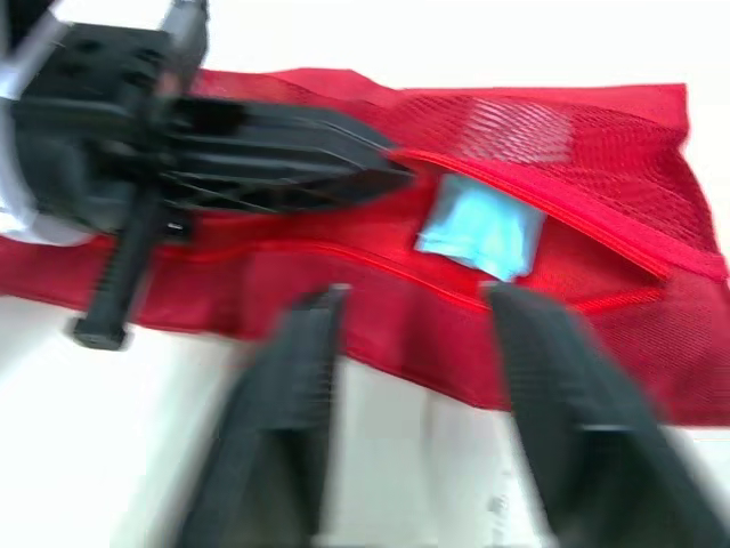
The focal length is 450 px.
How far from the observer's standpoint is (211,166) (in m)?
0.131

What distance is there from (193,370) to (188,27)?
0.373 ft

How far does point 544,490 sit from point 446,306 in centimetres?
7.2

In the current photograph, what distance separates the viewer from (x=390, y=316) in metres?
0.139

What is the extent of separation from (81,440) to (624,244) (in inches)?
7.46

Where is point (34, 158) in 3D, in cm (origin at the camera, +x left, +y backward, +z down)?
(8.3, -11.1, -2.9)

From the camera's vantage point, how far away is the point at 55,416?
0.163 m

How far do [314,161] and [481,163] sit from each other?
0.170 ft

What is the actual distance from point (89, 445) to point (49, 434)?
1.9cm

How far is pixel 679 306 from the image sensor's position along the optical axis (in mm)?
134

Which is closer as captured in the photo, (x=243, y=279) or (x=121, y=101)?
(x=121, y=101)

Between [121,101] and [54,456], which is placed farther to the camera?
[54,456]

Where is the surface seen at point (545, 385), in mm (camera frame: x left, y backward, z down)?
(-27, -66, 17)

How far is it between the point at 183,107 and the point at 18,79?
0.124 ft

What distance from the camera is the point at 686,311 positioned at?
0.437ft

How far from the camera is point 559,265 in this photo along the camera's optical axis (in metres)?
0.141

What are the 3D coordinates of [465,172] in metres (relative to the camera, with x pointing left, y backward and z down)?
(-0.030, -0.136, -0.031)

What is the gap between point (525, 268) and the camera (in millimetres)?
142

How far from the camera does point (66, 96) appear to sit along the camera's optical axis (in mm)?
106

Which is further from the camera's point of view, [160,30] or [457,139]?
[457,139]

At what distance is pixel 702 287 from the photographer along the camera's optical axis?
0.139 metres
